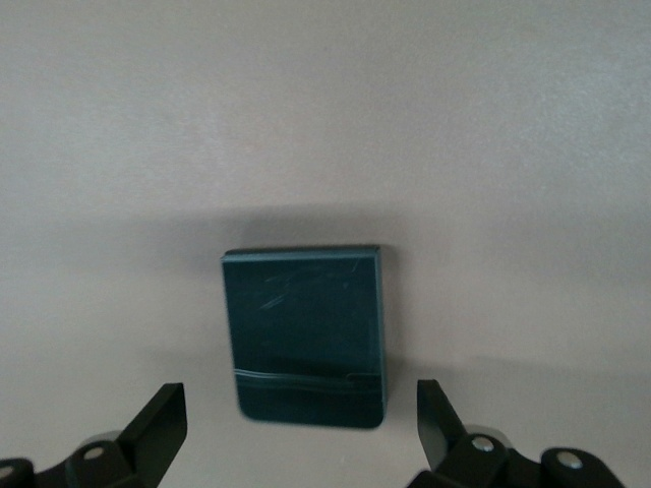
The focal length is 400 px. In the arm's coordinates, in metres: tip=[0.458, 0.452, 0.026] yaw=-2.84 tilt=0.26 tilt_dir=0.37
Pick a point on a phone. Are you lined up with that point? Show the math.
Phone: at (304, 334)
Going straight down, the gripper lands at: (308, 379)
Offset right in the picture ≈ -0.001 m
Offset up in the picture ≈ 0.020 m
Picture right, in the arm's axes = (cos(yaw), sin(yaw)) = (cos(-2.84), sin(-2.84)) = (-0.955, -0.297)
Picture up, in the arm's axes = (-sin(yaw), cos(yaw)) = (0.297, -0.955)
Move = offset right × picture right + offset up × picture up = -0.001 × (-0.955, -0.297) + 0.020 × (0.297, -0.955) = (0.007, -0.019) m
Goal = tip + move = (0.458, 0.452) + (0.007, -0.019) = (0.465, 0.433) m
Distance to move = √(0.007² + (-0.019)²) = 0.02025 m
Lined up (within 0.02 m)? 0.02025 ≥ 0.02, so no
